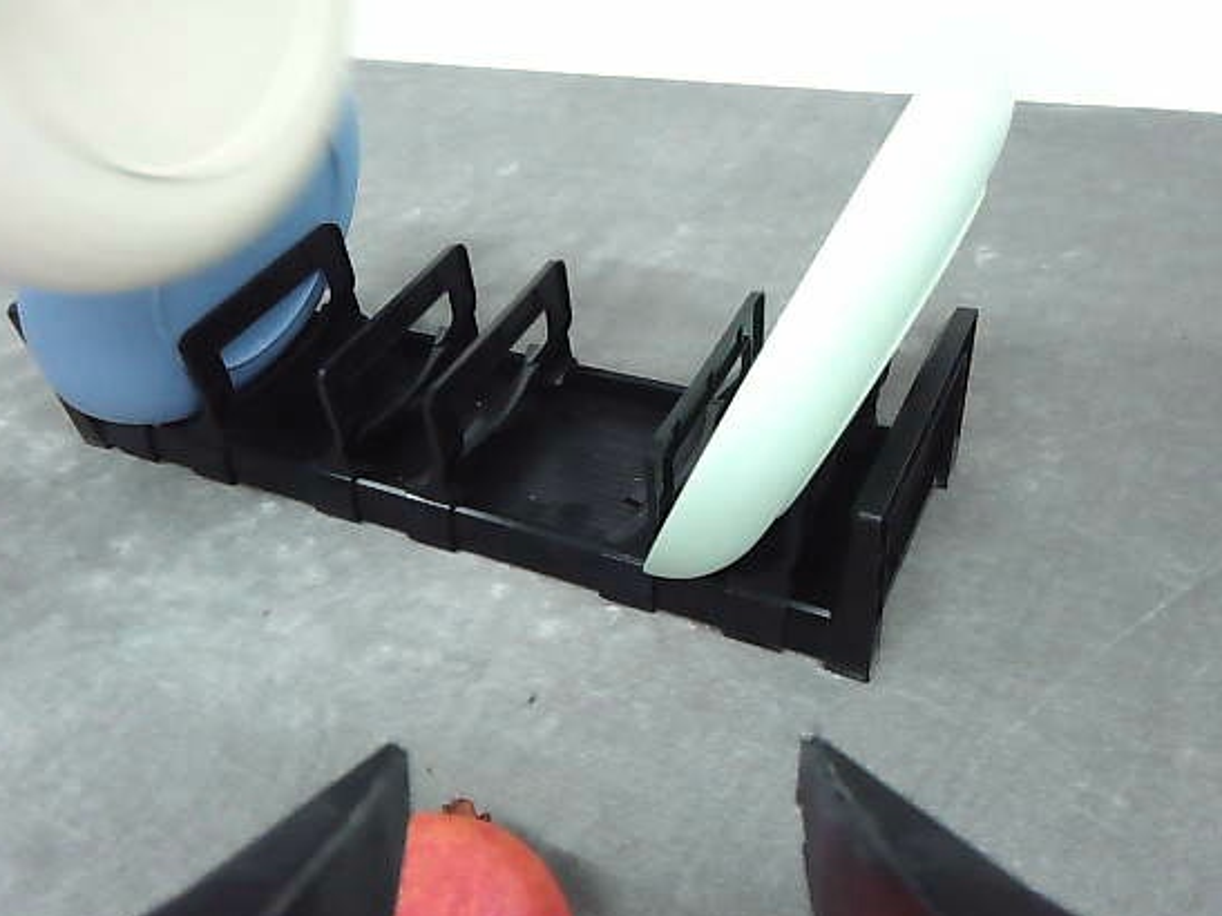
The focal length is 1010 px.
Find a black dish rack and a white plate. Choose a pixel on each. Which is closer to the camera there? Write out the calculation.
Black dish rack: at (532, 459), depth ≈ 45.1 cm
White plate: at (881, 262), depth ≈ 24.3 cm
Compare the depths: 24.3 < 45.1
Answer: white plate
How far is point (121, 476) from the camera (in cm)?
48.6
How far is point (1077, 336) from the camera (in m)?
0.474
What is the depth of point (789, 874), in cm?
30.6
